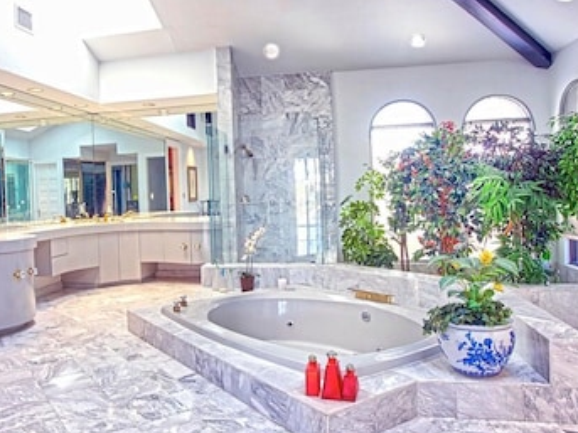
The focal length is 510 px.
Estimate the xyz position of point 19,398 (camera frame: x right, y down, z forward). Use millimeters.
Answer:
(-1555, 1051, 2773)

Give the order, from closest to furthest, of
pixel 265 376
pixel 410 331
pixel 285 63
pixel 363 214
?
pixel 265 376 < pixel 410 331 < pixel 363 214 < pixel 285 63

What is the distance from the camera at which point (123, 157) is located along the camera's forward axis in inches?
262

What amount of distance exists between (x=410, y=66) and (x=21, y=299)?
5.13m

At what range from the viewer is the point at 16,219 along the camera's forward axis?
17.7 feet

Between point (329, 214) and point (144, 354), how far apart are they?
340 centimetres

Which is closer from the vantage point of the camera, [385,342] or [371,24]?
[385,342]

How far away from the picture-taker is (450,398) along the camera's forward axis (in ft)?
8.75

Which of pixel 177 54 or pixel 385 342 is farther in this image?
pixel 177 54

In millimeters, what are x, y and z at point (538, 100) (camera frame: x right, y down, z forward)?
(2818, -1333, 6358)

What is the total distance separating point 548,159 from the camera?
428 centimetres

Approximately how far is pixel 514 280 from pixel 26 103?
201 inches

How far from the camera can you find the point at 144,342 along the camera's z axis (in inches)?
154

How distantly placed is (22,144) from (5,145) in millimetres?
262

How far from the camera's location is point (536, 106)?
635 cm

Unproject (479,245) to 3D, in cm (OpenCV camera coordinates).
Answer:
(166, 26, 482)

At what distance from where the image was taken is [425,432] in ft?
8.23

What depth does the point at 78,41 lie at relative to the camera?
220 inches

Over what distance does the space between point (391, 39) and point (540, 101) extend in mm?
1891

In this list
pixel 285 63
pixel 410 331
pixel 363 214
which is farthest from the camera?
pixel 285 63

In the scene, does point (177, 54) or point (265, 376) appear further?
point (177, 54)

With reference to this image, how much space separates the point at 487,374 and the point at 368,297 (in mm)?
1583

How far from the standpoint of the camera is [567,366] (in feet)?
8.76
